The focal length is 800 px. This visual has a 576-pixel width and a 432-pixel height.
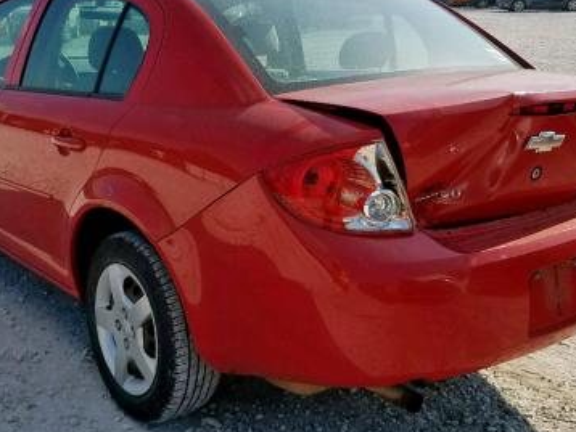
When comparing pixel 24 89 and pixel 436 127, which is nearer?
pixel 436 127

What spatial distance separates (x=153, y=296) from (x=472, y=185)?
1.13 m

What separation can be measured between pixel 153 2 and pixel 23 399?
1.66 m

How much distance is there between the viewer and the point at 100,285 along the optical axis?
3091mm

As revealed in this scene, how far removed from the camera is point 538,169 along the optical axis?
2.62 meters

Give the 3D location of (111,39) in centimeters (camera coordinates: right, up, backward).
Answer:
(-70, 71, -313)

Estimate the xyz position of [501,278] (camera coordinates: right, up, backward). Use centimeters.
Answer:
(62, -18, -240)

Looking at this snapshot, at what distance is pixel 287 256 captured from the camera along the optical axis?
7.58 feet

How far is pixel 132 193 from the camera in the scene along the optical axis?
278cm

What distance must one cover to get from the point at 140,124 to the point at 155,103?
0.09 meters

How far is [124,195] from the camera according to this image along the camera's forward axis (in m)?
2.81

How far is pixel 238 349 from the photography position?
2.53 m

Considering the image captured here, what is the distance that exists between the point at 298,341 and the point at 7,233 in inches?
79.7

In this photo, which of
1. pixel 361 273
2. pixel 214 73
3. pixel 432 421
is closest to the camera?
pixel 361 273

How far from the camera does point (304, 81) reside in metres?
2.70

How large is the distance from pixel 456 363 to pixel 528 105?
815mm

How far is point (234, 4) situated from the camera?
9.67 feet

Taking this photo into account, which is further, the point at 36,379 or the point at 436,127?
the point at 36,379

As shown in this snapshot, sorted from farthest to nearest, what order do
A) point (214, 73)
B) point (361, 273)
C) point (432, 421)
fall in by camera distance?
point (432, 421) > point (214, 73) > point (361, 273)

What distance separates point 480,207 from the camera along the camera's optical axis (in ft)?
8.29

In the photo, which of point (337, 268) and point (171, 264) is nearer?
point (337, 268)

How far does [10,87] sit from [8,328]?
1.16 meters

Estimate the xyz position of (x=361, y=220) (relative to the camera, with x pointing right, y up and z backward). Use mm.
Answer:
(206, -13, -2295)
